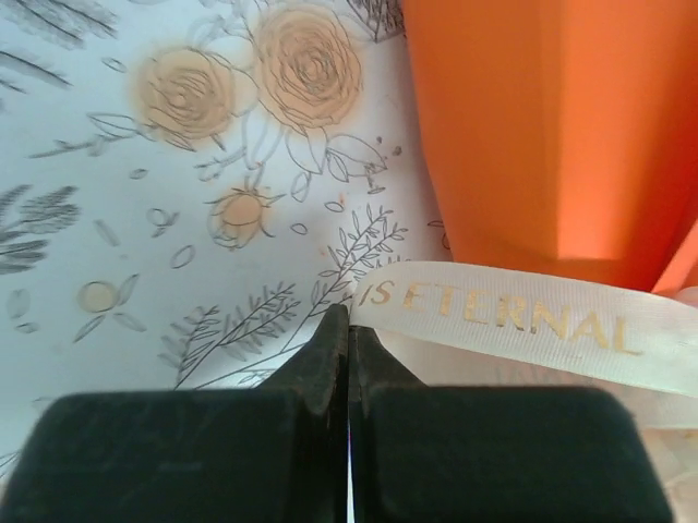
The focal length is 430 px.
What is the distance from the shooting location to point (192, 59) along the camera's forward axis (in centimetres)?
12.6

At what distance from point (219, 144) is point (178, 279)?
0.145 ft

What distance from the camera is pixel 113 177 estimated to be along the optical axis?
0.12m

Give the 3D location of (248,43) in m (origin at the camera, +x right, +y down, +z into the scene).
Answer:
(-0.030, -0.069, 0.133)

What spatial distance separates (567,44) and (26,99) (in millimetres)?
136

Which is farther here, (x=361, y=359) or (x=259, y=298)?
(x=259, y=298)

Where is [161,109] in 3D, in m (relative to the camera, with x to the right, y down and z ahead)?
(-0.054, -0.045, 0.124)

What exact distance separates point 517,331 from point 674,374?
3.6cm

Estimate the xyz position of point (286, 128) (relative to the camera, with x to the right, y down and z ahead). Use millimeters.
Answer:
(-20, -45, 143)

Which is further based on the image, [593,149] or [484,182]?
[484,182]

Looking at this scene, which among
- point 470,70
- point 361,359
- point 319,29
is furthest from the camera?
point 319,29

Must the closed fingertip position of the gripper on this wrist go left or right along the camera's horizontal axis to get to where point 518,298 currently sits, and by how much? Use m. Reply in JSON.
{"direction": "right", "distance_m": 0.045}

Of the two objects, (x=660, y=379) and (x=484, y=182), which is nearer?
(x=660, y=379)

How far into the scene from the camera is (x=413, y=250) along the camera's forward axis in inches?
6.90

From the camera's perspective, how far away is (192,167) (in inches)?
5.13

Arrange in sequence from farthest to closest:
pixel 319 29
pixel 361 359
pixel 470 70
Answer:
pixel 319 29 > pixel 470 70 > pixel 361 359

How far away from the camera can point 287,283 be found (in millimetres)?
150

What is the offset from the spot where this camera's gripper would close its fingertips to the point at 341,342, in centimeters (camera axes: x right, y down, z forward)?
(-0.2, 0.2, -4.1)

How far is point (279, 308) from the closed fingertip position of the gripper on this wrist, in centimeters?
2.4

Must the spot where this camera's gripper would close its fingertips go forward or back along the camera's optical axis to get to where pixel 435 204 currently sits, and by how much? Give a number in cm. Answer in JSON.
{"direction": "forward", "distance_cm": 2.9}

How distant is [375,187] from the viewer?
16.3 centimetres

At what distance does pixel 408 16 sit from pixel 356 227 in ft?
0.23

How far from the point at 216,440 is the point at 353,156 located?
0.447ft

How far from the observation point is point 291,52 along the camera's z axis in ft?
0.46

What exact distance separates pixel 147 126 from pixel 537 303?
4.69 inches

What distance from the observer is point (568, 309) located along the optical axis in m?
0.11

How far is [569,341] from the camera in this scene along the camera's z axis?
4.20 inches
